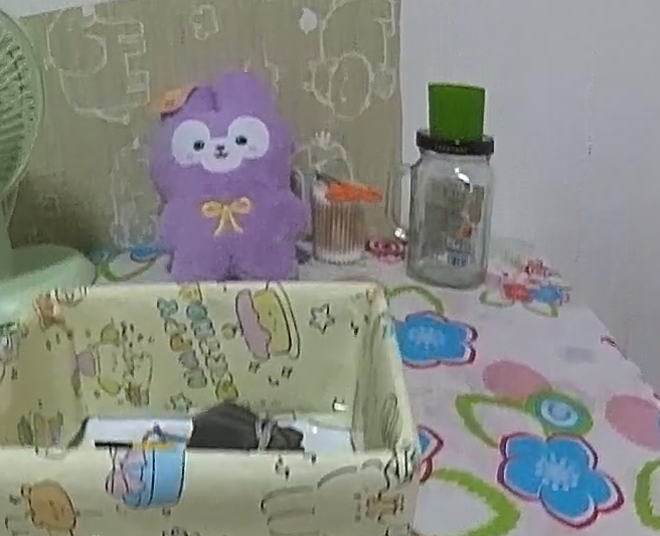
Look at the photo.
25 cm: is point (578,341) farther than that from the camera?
yep
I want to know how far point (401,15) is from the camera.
about 62.3 cm
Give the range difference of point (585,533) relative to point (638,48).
about -34.6 cm
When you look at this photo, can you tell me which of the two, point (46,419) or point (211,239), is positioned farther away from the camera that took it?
point (211,239)
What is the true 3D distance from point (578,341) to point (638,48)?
about 39.1 cm
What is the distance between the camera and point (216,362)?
about 34.6 cm
